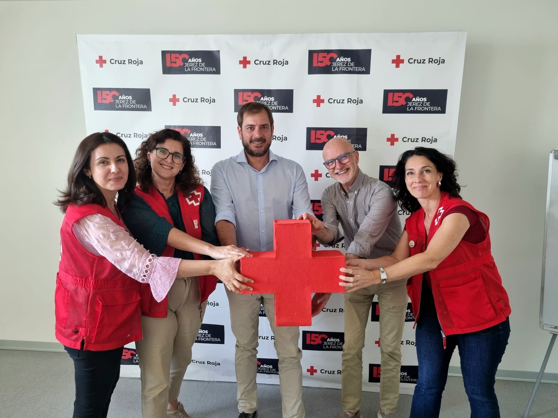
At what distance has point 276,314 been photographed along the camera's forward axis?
148 cm

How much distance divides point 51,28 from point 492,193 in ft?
11.6

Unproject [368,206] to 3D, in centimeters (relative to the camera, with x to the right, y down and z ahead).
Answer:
(53, -1, 204)

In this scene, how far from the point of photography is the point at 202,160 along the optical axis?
262 cm

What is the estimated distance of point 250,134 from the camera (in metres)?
1.98

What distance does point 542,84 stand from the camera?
2.43 metres

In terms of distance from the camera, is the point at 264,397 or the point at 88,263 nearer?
the point at 88,263

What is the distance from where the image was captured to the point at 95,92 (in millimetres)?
2602

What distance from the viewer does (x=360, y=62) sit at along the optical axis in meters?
2.39

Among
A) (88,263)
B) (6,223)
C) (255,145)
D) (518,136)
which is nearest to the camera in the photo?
(88,263)

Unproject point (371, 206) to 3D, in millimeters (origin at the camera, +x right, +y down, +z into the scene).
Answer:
(531, -13, 1998)

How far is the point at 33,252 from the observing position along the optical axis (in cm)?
297

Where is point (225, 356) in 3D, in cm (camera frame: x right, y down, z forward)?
(-42, 117, 276)

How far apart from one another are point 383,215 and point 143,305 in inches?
52.6

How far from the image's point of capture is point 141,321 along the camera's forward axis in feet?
5.52

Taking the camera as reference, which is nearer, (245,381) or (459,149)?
(245,381)

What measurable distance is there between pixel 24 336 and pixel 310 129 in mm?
3028

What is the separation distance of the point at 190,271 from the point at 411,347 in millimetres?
1934

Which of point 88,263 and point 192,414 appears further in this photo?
point 192,414

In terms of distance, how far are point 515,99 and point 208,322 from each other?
2.79 m

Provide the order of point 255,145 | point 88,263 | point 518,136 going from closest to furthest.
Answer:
point 88,263, point 255,145, point 518,136

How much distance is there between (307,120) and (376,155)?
0.55 m

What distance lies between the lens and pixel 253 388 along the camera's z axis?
2.18 meters
